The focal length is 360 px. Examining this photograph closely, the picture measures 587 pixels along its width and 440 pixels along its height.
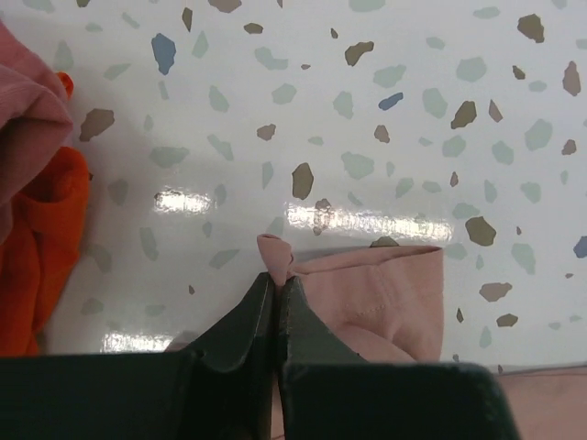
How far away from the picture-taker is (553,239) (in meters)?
0.22

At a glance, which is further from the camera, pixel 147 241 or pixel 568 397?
pixel 568 397

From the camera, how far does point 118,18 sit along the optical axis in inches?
7.49

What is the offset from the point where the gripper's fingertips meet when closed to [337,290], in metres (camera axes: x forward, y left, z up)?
(0.051, -0.029, -0.013)

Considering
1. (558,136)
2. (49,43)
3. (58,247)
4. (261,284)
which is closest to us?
(261,284)

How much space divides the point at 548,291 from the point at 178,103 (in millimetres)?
248

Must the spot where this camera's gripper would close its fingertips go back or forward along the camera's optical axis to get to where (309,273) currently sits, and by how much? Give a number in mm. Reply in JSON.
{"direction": "forward", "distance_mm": 50}

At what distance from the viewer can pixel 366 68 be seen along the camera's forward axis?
20.5cm

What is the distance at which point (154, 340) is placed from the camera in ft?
0.65

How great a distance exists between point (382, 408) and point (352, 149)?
0.608 ft

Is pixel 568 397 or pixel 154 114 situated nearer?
pixel 154 114

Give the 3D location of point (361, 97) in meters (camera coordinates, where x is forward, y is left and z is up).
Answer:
(0.205, -0.036, 0.072)

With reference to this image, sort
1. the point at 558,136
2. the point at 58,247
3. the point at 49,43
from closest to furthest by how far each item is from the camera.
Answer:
the point at 58,247
the point at 49,43
the point at 558,136

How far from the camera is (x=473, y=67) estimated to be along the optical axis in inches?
8.31

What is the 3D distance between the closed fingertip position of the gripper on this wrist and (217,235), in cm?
6.6

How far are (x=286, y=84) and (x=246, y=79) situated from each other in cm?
2.3

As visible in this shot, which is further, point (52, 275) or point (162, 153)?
point (162, 153)

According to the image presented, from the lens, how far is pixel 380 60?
205mm

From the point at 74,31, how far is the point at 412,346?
254mm

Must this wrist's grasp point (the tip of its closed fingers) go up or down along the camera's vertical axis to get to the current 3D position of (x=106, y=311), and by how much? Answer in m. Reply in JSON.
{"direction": "down", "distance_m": 0.024}

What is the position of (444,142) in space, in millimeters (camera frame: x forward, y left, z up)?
(211, -86, 48)

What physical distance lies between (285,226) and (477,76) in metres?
0.14

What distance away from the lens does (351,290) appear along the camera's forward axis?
200 mm

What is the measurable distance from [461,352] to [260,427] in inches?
7.19

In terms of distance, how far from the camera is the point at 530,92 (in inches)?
8.47

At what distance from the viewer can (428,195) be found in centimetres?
21.1

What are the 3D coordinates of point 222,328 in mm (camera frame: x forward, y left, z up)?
(89, 19, -26)
